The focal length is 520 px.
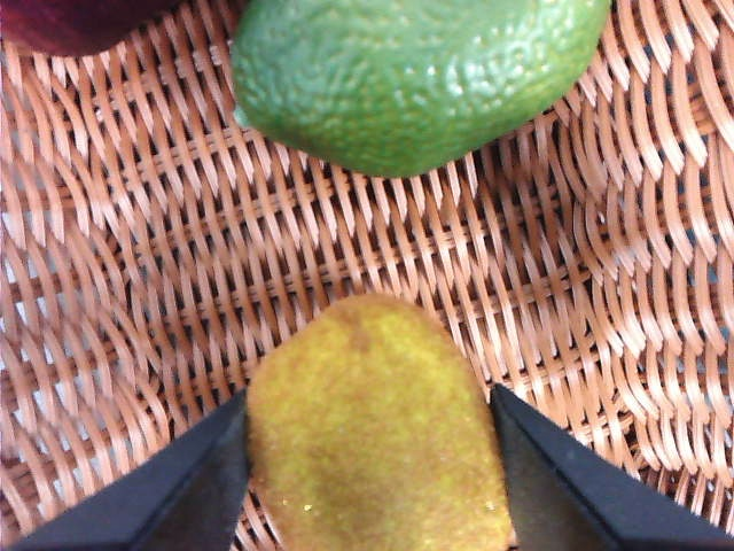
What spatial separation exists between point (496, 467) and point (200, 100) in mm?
126

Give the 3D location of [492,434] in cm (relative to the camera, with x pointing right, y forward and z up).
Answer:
(2.4, 10.7, -3.2)

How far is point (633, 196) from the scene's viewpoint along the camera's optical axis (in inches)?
5.28

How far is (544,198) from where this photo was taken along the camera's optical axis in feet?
0.485

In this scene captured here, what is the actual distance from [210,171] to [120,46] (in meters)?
0.044

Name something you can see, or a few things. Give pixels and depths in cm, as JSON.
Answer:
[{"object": "golden oval fruit", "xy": [373, 435], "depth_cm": 10.0}, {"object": "green fruit", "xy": [412, 68], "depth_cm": 10.2}]

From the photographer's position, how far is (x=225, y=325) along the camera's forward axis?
0.159 m

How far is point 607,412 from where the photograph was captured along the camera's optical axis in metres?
0.153

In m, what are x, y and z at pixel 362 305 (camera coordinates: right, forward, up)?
(-0.003, 0.114, -0.007)

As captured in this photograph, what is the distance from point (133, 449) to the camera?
5.89 inches

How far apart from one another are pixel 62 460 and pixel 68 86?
10.5 centimetres

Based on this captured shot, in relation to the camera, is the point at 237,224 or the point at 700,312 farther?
the point at 237,224

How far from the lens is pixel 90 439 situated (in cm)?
14.4

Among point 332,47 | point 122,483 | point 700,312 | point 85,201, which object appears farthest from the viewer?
point 85,201

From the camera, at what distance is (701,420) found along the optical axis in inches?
5.43

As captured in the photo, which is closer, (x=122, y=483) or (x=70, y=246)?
(x=122, y=483)

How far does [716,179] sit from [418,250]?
2.96 inches

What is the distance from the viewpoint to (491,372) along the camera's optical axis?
154 mm
